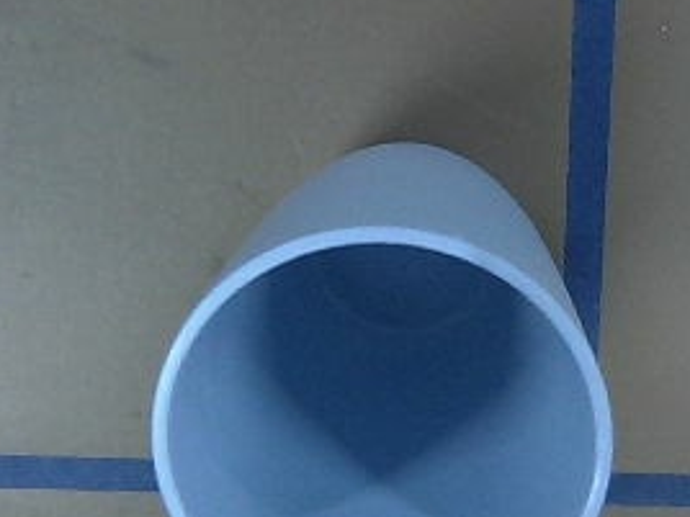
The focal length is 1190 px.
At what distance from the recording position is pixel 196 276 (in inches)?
12.16

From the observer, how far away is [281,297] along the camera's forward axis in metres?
0.28

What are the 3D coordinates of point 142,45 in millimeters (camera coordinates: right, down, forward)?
(-49, -52, 289)

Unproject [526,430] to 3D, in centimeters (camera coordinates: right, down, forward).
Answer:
(3.8, 3.6, 24.8)

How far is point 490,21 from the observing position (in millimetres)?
279

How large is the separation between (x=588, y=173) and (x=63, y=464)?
0.525 feet

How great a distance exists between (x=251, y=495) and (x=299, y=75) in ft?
0.35

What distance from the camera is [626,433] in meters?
0.31

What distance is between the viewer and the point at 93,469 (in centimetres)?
33.1

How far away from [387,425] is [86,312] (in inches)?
3.52

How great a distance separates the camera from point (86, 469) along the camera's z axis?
33.1 cm

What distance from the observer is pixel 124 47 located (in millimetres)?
290

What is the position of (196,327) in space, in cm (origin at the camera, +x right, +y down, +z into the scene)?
(-2.4, 1.1, 20.0)

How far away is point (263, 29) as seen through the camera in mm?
285

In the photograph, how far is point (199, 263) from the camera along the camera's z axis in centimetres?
30.8

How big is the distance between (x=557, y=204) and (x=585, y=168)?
12mm

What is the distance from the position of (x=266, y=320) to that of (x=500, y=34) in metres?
0.09
